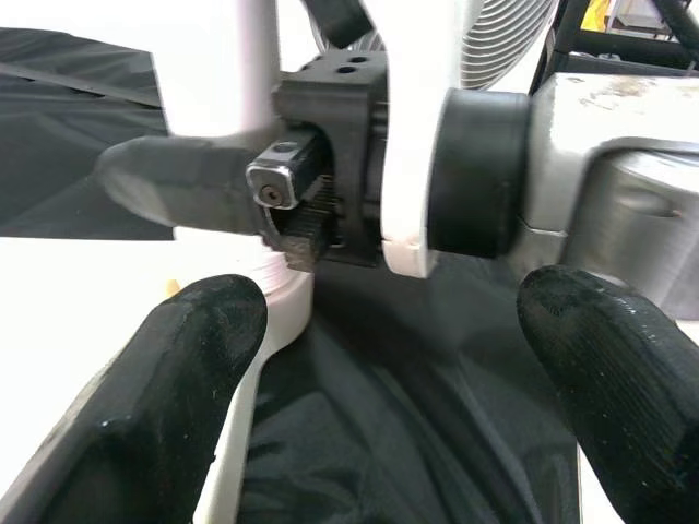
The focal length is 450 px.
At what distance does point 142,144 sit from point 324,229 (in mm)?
61

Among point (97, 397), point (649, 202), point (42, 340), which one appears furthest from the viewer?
point (42, 340)

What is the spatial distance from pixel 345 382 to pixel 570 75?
0.13 m

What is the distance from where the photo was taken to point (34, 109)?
331 millimetres

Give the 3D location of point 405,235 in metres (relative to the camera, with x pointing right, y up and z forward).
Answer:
(0.012, 0.005, 0.107)

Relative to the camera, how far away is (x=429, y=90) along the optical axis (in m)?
0.09

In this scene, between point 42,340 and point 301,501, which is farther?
point 42,340

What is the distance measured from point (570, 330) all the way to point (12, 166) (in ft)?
1.07

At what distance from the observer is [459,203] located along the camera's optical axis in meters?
0.10

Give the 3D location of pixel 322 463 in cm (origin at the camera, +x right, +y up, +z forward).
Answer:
(-1.1, -7.1, 15.0)

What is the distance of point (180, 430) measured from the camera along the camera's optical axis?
2.49 inches

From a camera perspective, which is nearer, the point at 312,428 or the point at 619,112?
the point at 619,112

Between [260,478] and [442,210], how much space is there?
0.11m

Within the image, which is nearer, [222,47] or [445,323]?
[222,47]

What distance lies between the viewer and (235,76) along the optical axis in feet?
0.38

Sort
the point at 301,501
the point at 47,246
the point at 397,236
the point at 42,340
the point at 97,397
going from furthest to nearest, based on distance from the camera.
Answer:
1. the point at 47,246
2. the point at 42,340
3. the point at 301,501
4. the point at 397,236
5. the point at 97,397

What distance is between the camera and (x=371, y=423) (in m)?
0.16

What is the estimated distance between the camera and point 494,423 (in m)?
0.17

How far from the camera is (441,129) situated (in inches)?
3.95

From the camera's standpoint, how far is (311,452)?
0.15 metres

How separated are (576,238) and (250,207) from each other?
77 mm

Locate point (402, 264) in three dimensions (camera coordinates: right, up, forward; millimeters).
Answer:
(12, -2, 113)

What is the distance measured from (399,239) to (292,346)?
0.322ft
